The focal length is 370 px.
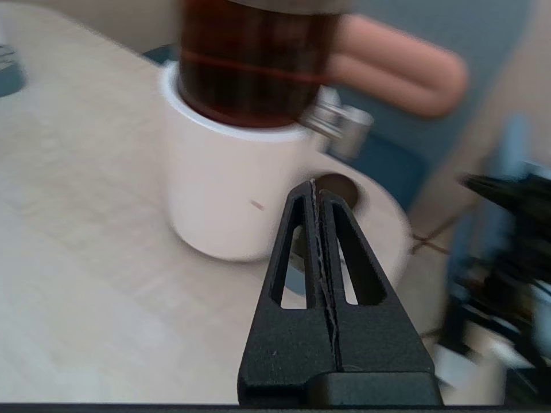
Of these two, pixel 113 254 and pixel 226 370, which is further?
pixel 113 254

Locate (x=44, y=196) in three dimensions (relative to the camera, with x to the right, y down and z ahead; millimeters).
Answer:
(-365, -16, 592)

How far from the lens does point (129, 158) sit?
68.2 cm

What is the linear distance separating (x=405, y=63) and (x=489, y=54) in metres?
0.24

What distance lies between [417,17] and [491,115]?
393 mm

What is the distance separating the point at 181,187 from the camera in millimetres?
473

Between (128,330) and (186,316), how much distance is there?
7.3 cm

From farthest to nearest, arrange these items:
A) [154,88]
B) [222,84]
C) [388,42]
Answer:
[388,42]
[154,88]
[222,84]

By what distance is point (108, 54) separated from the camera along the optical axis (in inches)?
36.03

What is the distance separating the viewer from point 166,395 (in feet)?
1.39

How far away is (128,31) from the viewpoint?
135.0 cm

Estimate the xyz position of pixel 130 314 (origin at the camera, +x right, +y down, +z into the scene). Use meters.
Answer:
(-0.189, 0.140, 0.483)

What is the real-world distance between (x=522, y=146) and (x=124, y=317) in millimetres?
950

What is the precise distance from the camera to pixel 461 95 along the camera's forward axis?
119.9 cm

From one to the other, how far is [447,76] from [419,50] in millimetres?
120

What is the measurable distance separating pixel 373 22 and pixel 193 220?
1.03 m

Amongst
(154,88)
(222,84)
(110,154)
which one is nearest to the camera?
(222,84)

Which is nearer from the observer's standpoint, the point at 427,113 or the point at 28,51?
the point at 28,51

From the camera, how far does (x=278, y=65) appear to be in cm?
36.0

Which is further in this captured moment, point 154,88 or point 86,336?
point 154,88

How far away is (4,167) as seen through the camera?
24.36 inches

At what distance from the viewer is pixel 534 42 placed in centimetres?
103.4

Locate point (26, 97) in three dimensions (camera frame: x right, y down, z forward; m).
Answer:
(-0.502, -0.220, 0.754)
